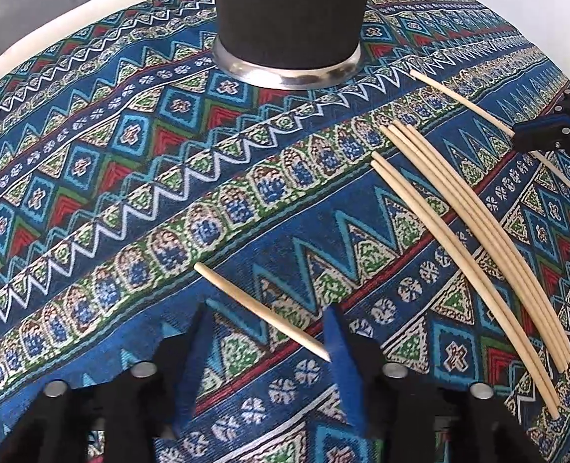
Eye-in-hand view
Estimate the distance between the camera and pixel (x=272, y=156).
0.163 m
Pixel (x=138, y=240) further away than pixel (x=408, y=31)? Reply YES or NO.
NO
Give an estimate of the distance between pixel (x=380, y=142) and pixel (x=176, y=216).
0.122 m
How much distance separates the camera from pixel (x=140, y=273)?
0.132 m
Distance between pixel (x=138, y=240) and pixel (x=272, y=156) please
0.083 m
From the camera, how far is pixel (x=176, y=216)?
0.146 m
